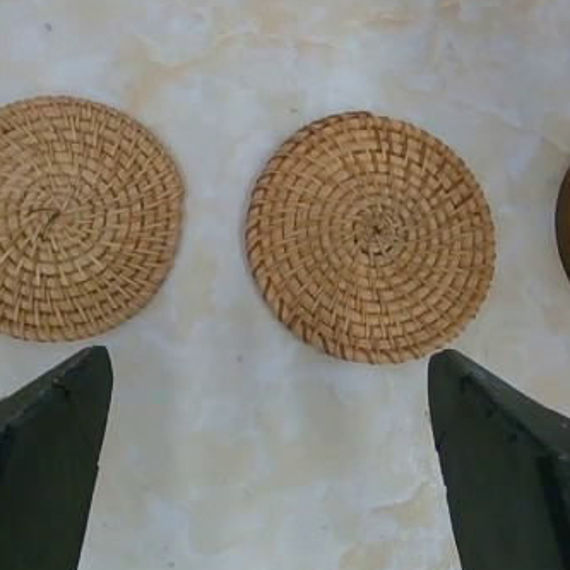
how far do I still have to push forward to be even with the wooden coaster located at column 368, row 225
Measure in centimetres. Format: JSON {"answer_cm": 11.7}
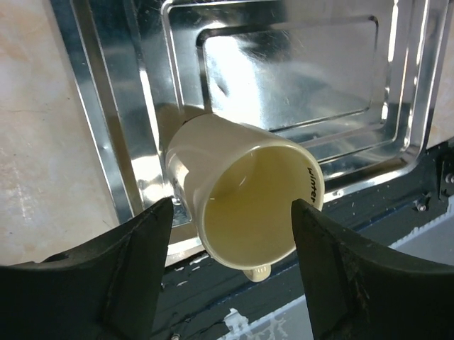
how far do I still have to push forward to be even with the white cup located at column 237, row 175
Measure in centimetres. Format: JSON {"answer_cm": 6.6}
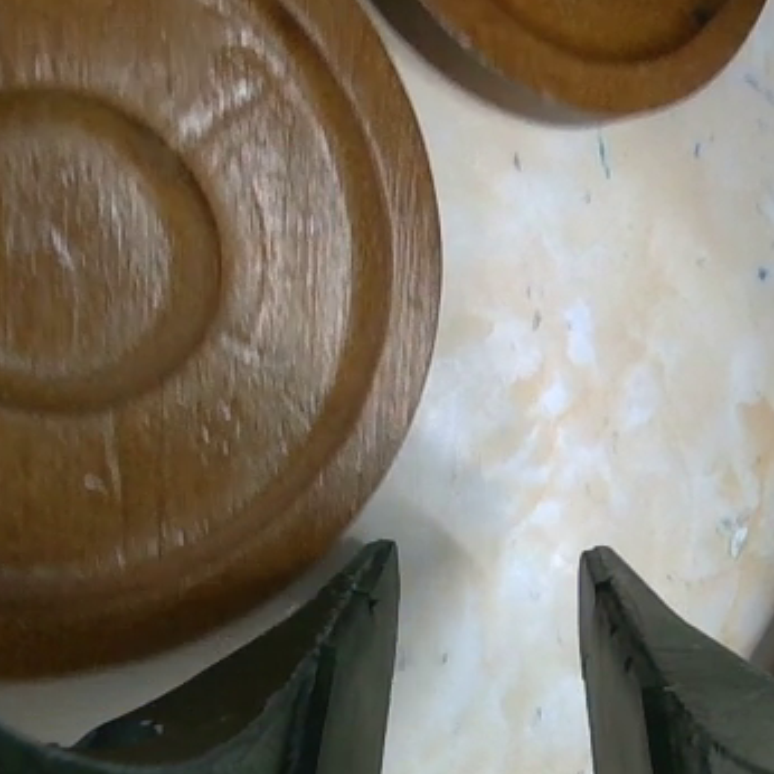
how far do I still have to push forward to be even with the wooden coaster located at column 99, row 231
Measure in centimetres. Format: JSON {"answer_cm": 1.3}
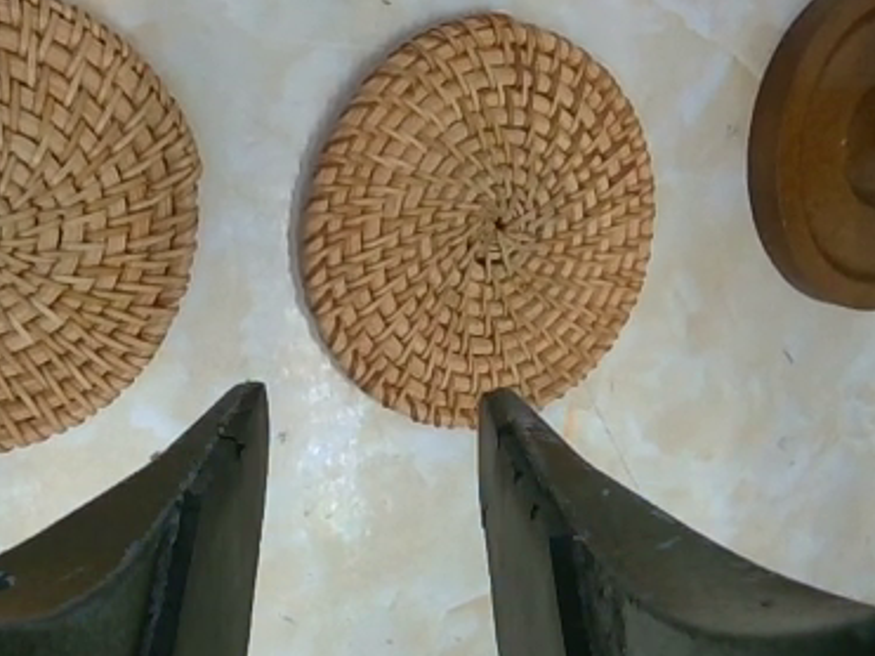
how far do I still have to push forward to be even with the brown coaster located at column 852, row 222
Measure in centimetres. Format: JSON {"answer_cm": 13.2}
